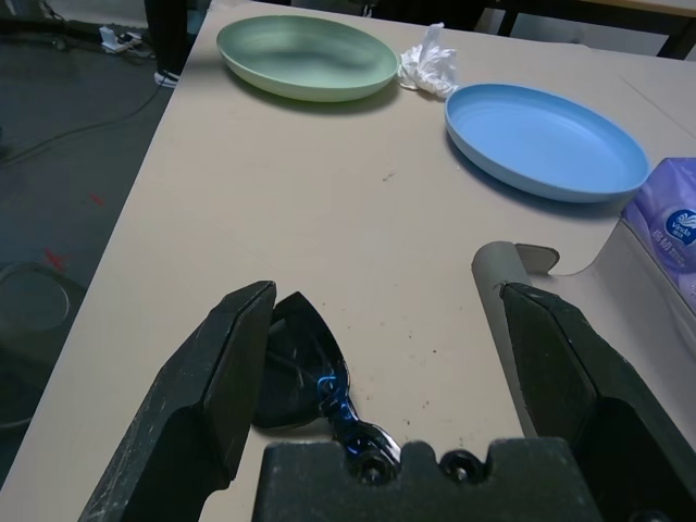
pixel [82, 119] observed depth	149.6 cm
pixel [66, 151] depth (from camera)	135.6 cm
viewer distance to pixel [369, 28]	57.5 cm
